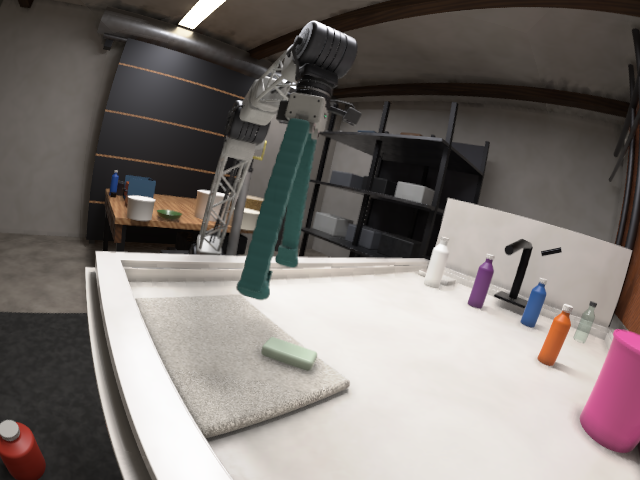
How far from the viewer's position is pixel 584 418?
418mm

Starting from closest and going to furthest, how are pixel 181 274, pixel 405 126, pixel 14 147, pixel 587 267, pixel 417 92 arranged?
1. pixel 181 274
2. pixel 587 267
3. pixel 14 147
4. pixel 417 92
5. pixel 405 126

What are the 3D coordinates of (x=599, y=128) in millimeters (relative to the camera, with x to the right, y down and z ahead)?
(3491, -1393, 2499)

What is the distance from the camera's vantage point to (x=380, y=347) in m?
0.720

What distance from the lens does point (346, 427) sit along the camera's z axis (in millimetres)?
415

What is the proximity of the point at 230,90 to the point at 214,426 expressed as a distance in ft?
13.597

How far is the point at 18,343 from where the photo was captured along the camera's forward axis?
109.7 cm

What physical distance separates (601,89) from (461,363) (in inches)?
133.54

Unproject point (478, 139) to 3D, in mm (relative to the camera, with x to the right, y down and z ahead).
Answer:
(2246, -1424, 3775)

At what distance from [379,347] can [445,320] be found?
16.60 inches

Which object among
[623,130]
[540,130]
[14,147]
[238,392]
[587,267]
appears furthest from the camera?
[540,130]

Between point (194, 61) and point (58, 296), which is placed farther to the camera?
point (194, 61)

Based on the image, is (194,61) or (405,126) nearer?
(194,61)

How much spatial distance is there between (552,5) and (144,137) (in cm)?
414.5

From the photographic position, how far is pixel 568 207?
2.876 m

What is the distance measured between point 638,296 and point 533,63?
8.230 ft

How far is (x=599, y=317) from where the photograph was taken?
110.8 cm

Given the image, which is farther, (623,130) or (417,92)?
(417,92)

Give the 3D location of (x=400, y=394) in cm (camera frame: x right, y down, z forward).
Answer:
(15.7, 30.1, 52.9)

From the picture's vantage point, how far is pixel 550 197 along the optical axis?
3.052 m

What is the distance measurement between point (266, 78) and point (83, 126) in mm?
3669

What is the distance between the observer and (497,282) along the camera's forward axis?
1.577m

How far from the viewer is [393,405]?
1.611ft
